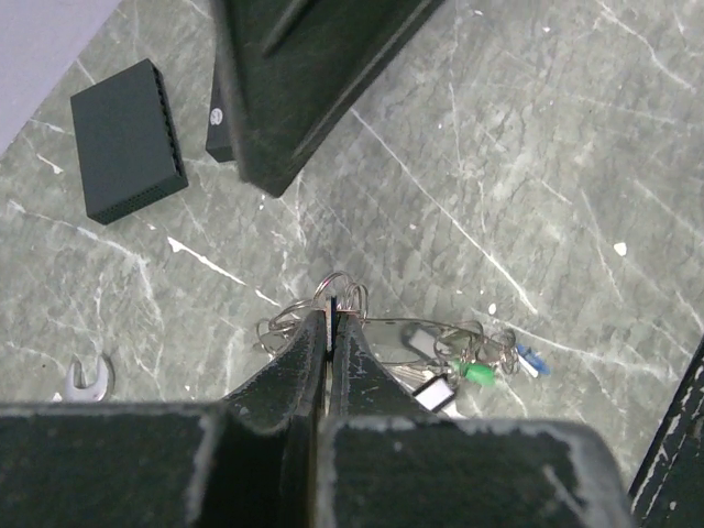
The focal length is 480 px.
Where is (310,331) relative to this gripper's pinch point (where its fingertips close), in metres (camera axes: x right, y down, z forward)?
(-0.006, -0.001, -0.026)

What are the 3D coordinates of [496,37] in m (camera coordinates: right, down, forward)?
(0.136, -0.212, 0.442)

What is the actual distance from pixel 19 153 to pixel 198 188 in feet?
0.84

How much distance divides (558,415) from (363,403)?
30.3 centimetres

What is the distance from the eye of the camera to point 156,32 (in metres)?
0.56

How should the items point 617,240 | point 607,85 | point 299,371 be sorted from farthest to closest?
point 607,85
point 617,240
point 299,371

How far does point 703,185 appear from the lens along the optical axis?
356mm

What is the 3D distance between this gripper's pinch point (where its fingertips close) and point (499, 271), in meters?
0.26

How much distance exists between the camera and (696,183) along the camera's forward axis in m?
0.36

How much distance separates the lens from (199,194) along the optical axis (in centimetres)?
47.0

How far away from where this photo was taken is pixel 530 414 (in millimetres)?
338

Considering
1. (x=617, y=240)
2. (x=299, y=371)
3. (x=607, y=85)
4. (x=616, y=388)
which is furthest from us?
(x=607, y=85)

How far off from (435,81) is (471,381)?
274 mm

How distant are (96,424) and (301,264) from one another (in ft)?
1.27

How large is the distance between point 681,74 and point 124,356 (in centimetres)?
54.0

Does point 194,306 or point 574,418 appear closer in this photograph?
point 574,418

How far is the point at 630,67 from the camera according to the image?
40.0 cm

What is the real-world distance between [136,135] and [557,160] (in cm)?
40.0

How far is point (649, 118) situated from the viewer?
383 mm

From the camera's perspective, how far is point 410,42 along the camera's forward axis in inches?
18.32

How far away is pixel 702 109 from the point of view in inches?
14.74

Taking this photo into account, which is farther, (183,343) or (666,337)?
(183,343)

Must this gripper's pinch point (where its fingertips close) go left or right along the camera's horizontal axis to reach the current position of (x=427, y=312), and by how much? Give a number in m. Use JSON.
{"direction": "right", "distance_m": 0.065}

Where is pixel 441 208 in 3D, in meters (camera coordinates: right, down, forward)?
(0.076, -0.047, 0.403)

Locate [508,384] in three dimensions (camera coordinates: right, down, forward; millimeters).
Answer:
(116, 89, 347)

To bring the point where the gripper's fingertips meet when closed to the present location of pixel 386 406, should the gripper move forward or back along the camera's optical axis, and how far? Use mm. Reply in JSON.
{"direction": "back", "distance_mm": 70}

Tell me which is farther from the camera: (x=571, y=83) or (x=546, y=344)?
(x=571, y=83)
